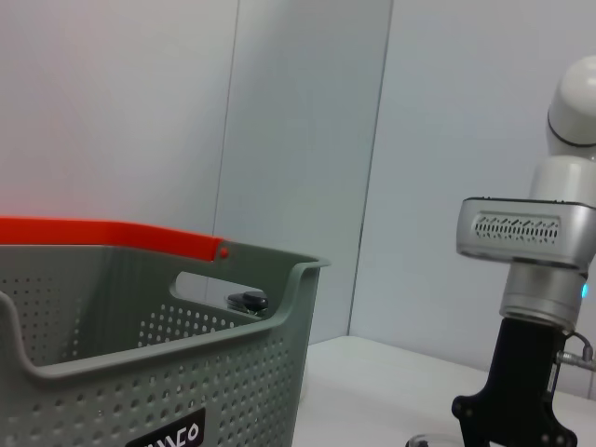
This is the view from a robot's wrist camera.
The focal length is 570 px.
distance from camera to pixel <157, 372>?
I'd say 285 millimeters.
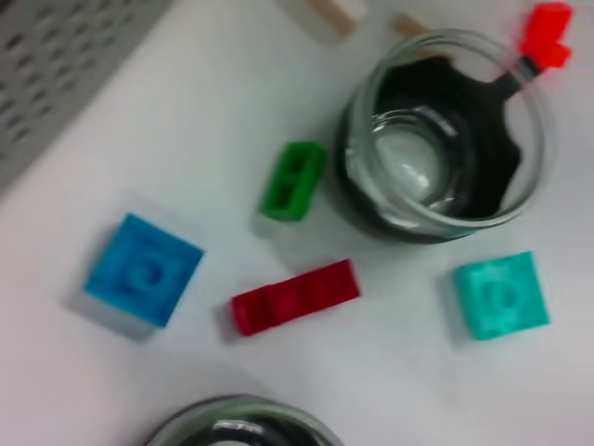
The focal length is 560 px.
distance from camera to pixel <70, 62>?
I'd say 172 millimeters.
